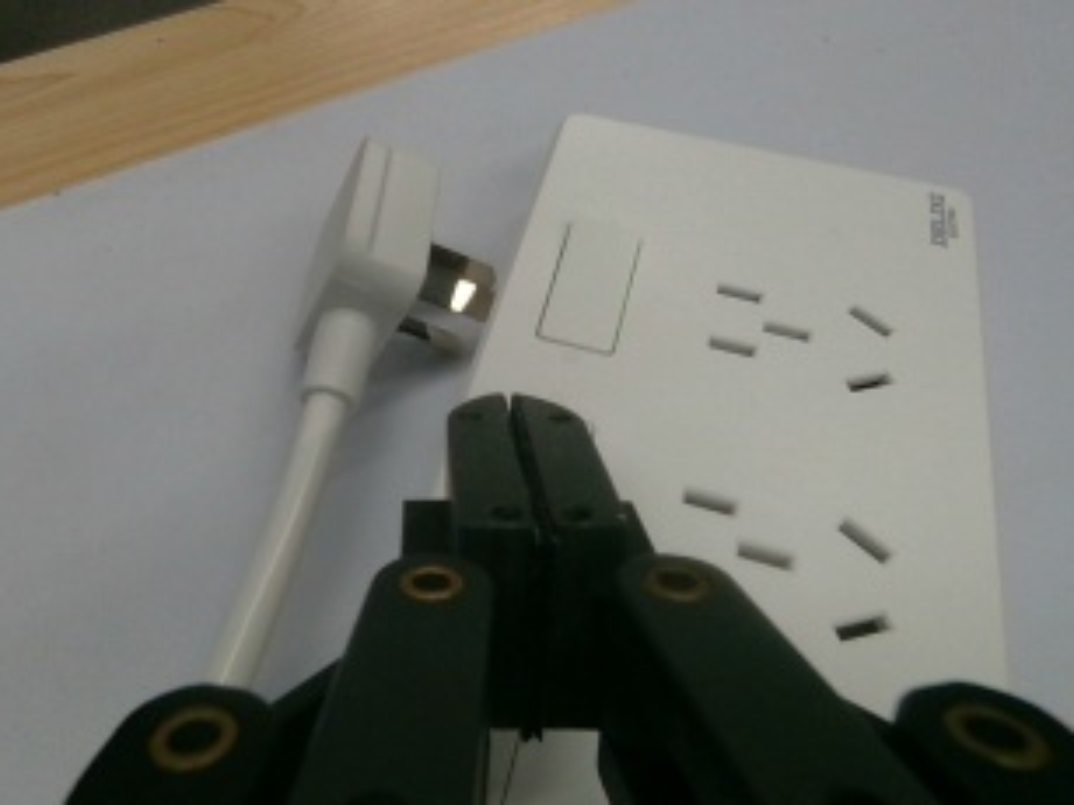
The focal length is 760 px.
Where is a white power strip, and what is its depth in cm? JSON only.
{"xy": [736, 306], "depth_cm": 13.7}
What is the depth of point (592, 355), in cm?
13.1
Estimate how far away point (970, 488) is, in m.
0.119
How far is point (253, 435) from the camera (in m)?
0.153
